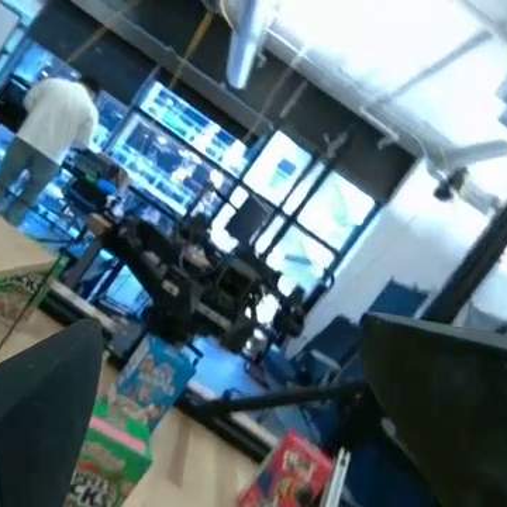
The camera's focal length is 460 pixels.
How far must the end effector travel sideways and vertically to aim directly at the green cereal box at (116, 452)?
left: 64 millimetres and down: 198 millimetres
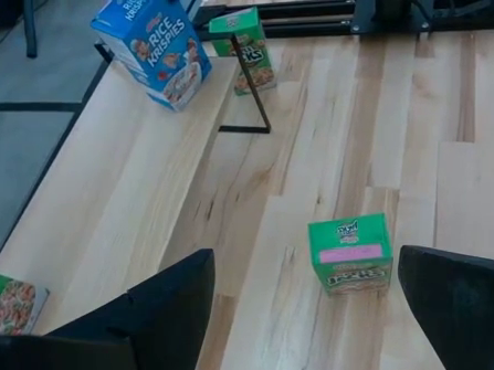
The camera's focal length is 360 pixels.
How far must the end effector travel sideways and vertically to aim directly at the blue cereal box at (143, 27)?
left: 130 millimetres and up: 95 millimetres
